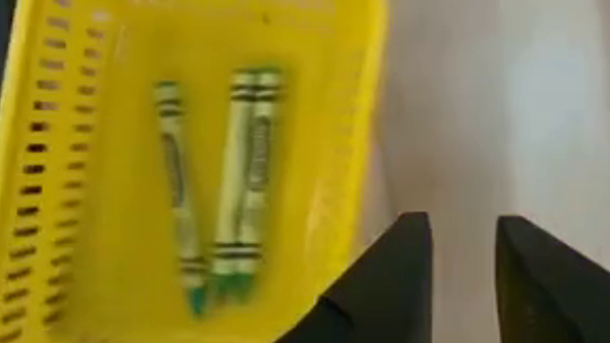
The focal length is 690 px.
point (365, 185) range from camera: 27.6 cm
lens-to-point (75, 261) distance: 27.4 cm
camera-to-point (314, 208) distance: 27.0 cm
